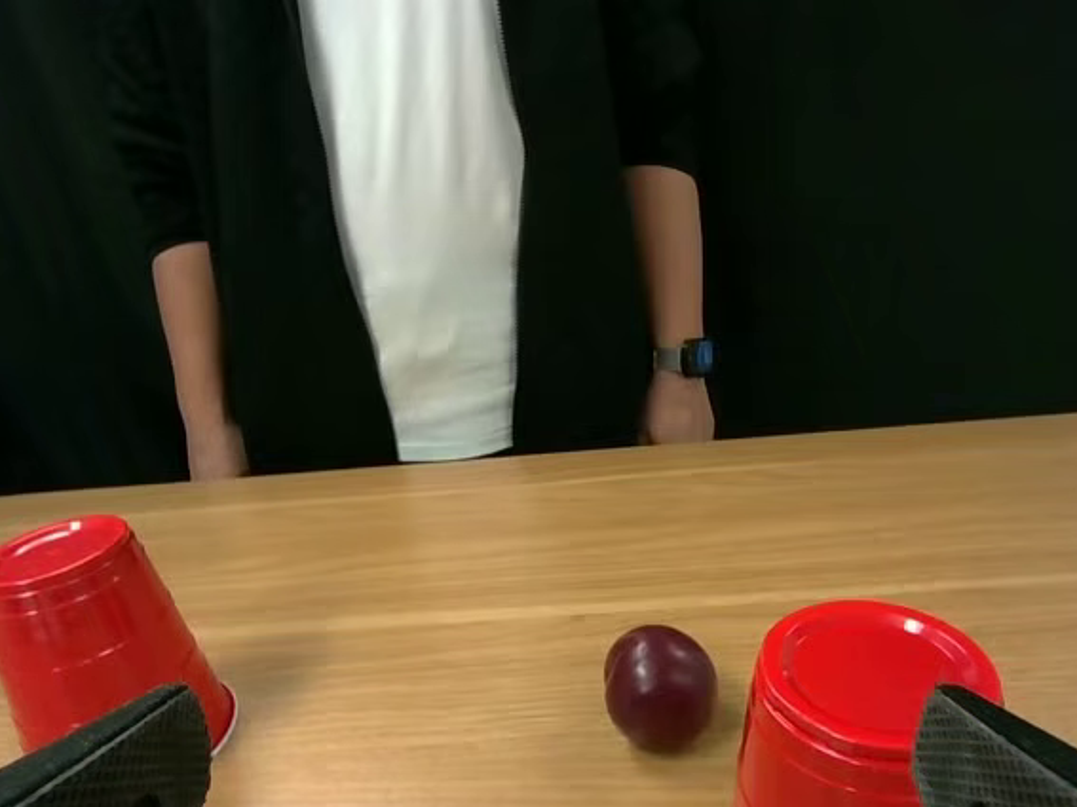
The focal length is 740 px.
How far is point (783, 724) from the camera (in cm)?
19.1
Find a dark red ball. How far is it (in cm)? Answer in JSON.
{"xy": [660, 688], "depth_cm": 31.5}
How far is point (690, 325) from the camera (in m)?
0.690
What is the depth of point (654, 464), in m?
0.604
